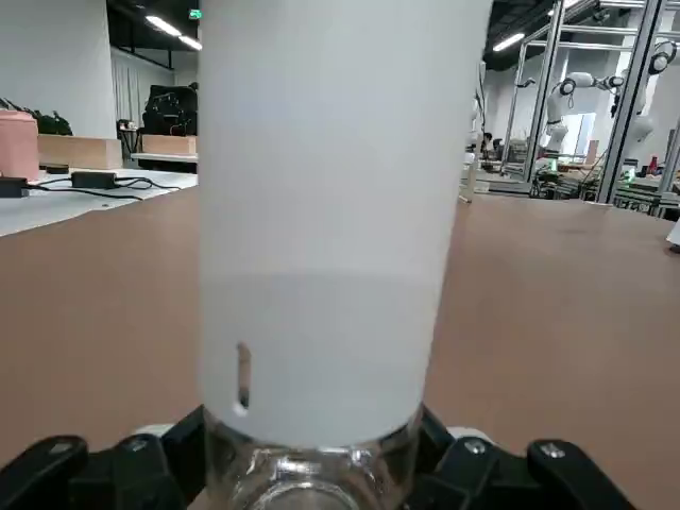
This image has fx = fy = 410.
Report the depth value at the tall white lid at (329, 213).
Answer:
about 82 mm
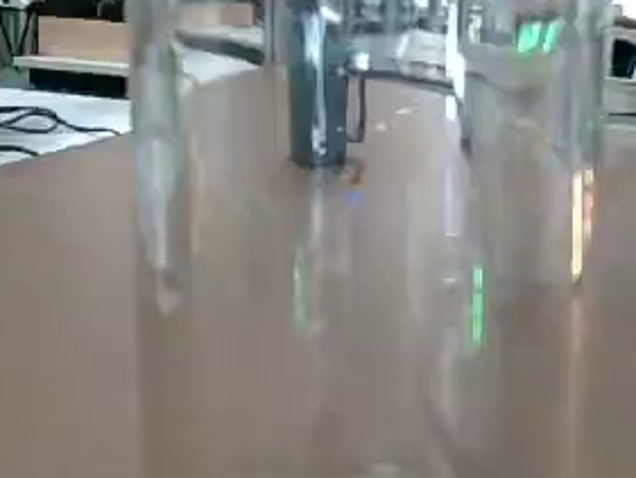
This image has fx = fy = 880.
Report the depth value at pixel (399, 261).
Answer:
about 83 mm
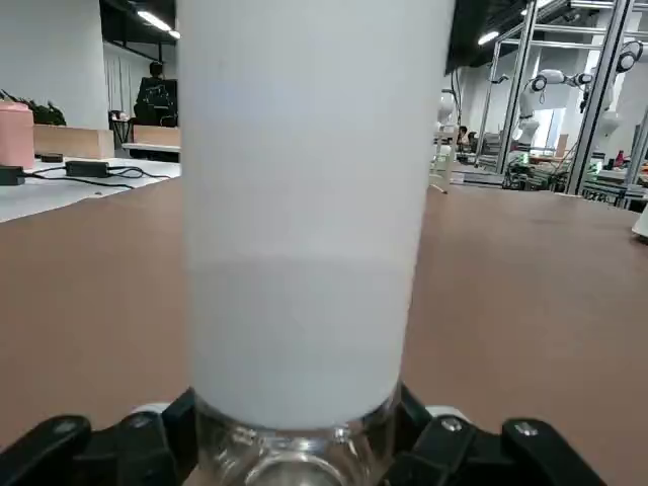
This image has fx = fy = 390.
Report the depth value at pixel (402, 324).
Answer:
about 105 mm
